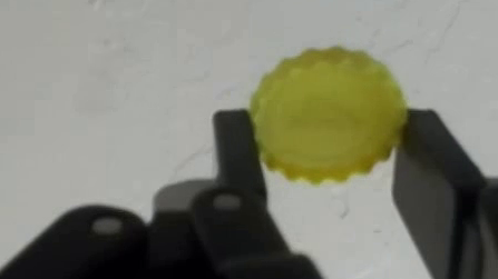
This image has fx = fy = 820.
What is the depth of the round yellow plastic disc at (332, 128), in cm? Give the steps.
Actual size: about 2.8 cm
Edge pixels: (308, 50), (348, 176)
Size in pixels = sqrt((348 - 308)^2 + (176 - 50)^2) = 132 px
Distance from the camera = focal length * actual size / size in pixels = 820 * 2.8 / 132 = 17.4 cm
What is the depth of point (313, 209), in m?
0.300
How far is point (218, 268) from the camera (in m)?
0.106
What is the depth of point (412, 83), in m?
0.327
